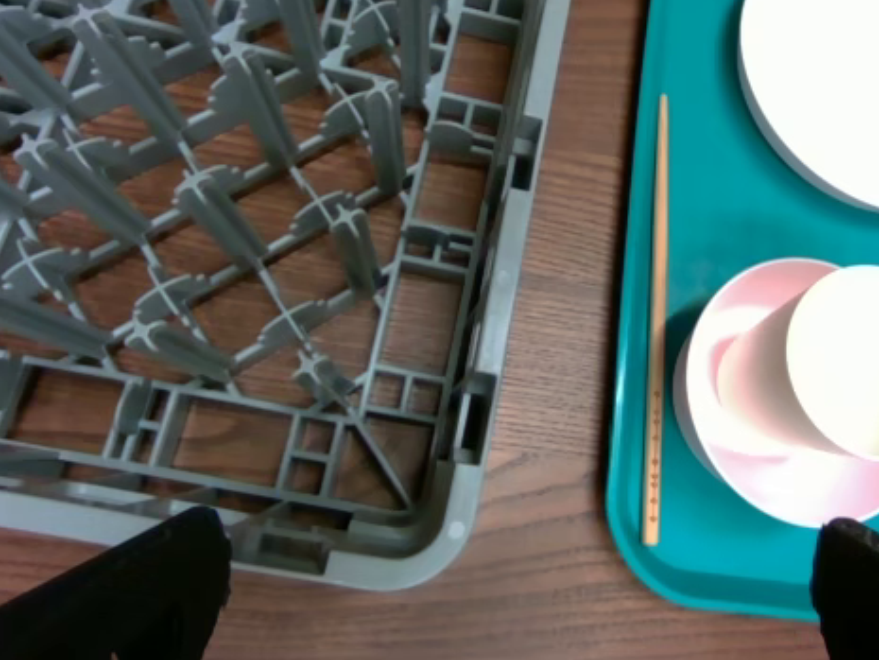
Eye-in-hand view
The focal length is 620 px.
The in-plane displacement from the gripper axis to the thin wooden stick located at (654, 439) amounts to 6 centimetres to the right and 11 centimetres down.
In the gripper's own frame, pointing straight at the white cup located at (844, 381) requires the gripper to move down.
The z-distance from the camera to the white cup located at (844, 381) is 23 centimetres.
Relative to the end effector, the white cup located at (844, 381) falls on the right.
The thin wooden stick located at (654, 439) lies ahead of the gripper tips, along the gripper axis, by 18 centimetres.
